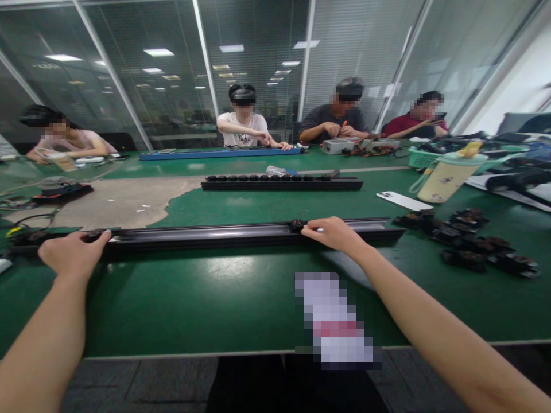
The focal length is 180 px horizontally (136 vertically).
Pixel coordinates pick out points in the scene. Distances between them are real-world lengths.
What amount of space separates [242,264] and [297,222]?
0.17 m

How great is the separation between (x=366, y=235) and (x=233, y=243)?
36.1 centimetres

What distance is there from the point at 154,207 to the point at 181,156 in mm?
778

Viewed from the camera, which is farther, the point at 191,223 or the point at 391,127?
the point at 391,127

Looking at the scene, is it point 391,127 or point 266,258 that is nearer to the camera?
point 266,258

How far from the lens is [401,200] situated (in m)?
0.64

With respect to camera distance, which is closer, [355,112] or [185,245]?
[185,245]

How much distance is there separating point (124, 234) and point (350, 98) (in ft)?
5.65

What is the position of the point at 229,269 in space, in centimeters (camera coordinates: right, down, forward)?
(-9.5, 17.1, 35.2)

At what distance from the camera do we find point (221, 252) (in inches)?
15.66

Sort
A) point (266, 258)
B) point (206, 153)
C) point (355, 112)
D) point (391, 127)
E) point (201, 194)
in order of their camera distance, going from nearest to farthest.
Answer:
point (266, 258), point (201, 194), point (206, 153), point (355, 112), point (391, 127)

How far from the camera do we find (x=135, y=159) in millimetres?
1224

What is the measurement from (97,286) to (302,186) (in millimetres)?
698

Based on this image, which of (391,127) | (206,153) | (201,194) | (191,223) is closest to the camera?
(191,223)

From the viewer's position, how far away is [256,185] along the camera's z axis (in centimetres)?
72.4

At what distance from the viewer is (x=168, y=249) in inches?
15.83

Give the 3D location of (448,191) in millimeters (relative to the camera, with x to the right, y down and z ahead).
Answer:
(502, -58, 587)

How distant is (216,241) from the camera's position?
0.41 metres

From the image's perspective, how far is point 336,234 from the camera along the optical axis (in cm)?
33.4

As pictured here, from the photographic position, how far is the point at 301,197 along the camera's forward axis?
0.67m

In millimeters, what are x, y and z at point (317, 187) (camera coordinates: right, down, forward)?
(163, -100, 742)

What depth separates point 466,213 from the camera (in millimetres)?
530

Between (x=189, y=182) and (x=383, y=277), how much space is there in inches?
32.32
